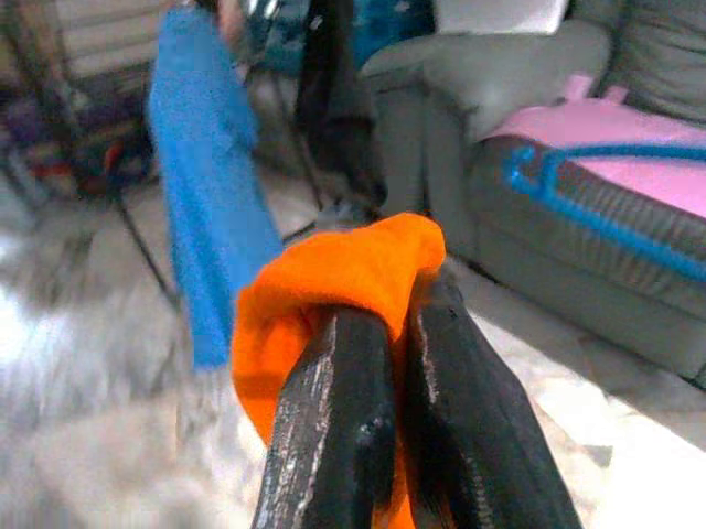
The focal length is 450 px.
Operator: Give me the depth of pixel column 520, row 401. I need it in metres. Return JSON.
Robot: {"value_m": 0.06}
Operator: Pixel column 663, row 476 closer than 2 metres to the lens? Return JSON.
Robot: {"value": true}
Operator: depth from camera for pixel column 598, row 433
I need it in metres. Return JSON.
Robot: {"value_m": 0.88}
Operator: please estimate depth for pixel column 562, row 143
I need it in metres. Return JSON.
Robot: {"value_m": 0.86}
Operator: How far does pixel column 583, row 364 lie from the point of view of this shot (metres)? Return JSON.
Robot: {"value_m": 1.01}
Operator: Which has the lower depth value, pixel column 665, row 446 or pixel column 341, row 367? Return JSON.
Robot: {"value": "pixel column 341, row 367"}
